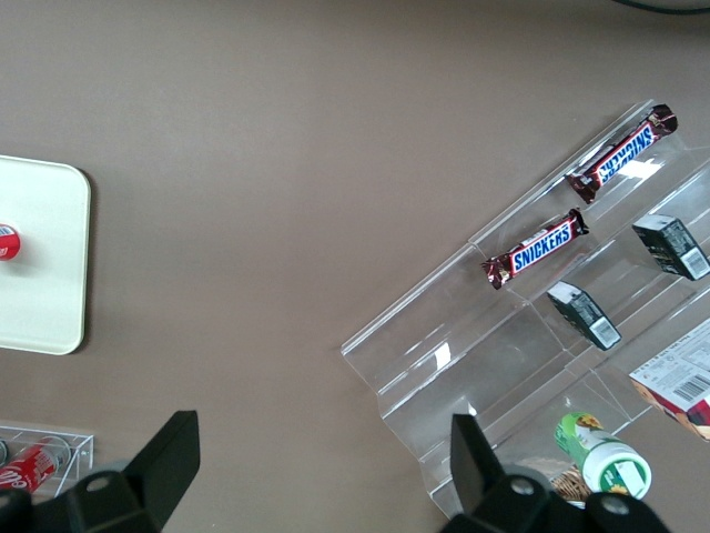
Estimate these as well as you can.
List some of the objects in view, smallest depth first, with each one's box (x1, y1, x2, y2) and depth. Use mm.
- small black box: [547, 281, 621, 351], 465 mm
- chocolate candy bar: [481, 209, 588, 289], 530 mm
- clear plastic tray: [342, 101, 710, 516], 602 mm

